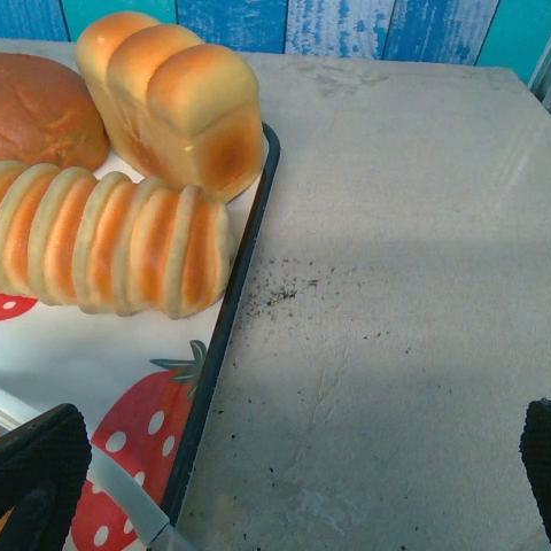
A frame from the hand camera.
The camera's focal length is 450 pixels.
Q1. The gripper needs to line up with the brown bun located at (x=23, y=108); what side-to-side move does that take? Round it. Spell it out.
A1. fifteen centimetres to the left

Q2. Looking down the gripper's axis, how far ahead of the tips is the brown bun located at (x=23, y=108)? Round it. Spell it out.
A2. seventeen centimetres

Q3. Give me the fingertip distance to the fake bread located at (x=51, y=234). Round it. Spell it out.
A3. fifteen centimetres

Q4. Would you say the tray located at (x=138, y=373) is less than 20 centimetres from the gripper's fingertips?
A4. yes

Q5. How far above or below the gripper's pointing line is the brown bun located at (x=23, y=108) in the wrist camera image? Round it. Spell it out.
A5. four centimetres up

